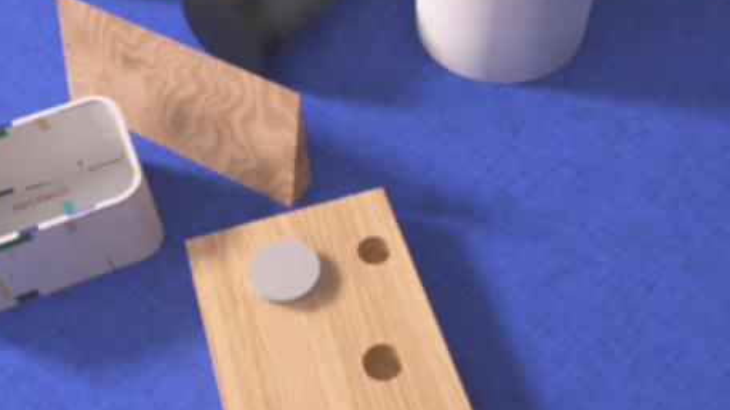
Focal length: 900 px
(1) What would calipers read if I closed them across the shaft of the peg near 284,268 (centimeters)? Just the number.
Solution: 3
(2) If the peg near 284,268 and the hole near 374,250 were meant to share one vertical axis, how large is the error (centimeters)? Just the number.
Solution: 4
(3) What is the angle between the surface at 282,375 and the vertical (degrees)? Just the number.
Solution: 90
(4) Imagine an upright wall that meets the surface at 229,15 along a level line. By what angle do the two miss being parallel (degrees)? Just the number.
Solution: 1
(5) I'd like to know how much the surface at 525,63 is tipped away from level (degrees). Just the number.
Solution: 89
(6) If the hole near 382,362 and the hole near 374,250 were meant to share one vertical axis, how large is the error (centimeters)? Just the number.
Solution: 6
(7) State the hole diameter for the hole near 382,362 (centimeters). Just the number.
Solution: 2
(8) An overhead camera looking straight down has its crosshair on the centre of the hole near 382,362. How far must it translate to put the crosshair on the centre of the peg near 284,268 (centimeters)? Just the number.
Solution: 6
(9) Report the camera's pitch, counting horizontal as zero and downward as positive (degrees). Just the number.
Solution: 55
